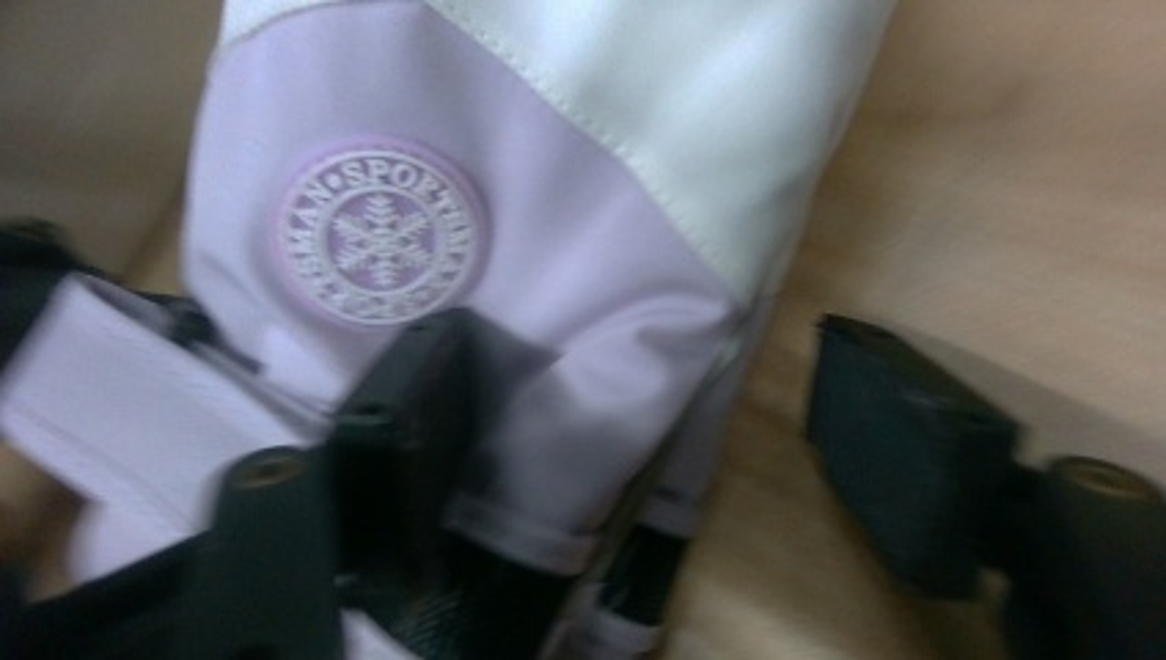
width (the snowflake badge)	35 mm.
the snowflake badge distance from lens	99 mm.
